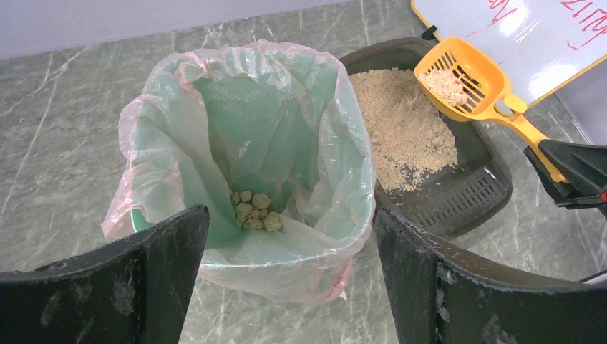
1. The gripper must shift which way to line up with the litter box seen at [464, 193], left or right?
Right
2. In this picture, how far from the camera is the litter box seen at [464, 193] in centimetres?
49.9 cm
